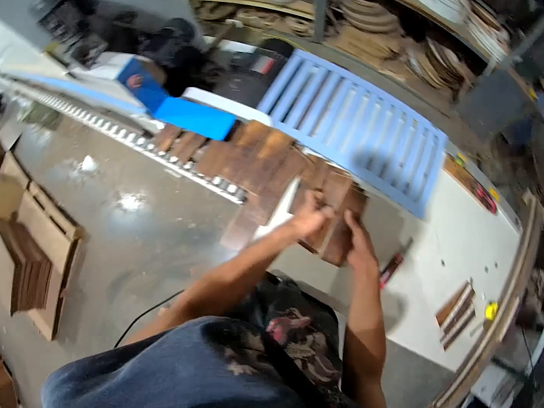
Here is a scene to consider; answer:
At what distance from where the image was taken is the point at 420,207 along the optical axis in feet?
2.094

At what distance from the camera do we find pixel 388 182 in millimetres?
650

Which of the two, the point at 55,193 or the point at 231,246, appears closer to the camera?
the point at 231,246

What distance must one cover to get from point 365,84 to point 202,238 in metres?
1.255

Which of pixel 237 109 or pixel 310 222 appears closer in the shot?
pixel 310 222

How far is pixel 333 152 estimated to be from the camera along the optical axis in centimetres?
67.1

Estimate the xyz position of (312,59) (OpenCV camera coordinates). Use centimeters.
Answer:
(14.6, -48.9, 68.6)

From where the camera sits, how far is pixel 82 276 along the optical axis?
1367 mm

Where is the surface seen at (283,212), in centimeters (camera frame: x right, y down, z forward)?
(3.1, 2.4, 65.3)

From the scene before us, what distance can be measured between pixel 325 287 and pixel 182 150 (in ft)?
1.859

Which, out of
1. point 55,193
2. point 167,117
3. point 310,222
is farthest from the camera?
point 55,193

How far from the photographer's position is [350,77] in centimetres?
69.2

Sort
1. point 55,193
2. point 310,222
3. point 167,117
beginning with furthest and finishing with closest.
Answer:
1. point 55,193
2. point 167,117
3. point 310,222

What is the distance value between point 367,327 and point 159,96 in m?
0.792

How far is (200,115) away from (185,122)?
4.8 centimetres

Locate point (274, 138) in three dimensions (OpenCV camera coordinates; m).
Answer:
(0.008, -0.174, 0.617)

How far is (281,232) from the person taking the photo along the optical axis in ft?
1.512

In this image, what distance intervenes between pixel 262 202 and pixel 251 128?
202 mm

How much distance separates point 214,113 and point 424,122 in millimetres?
672

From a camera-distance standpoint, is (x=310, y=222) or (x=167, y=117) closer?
(x=310, y=222)

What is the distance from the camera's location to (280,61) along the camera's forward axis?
76.5cm

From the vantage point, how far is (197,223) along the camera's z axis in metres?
1.485

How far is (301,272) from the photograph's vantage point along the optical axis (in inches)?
24.63
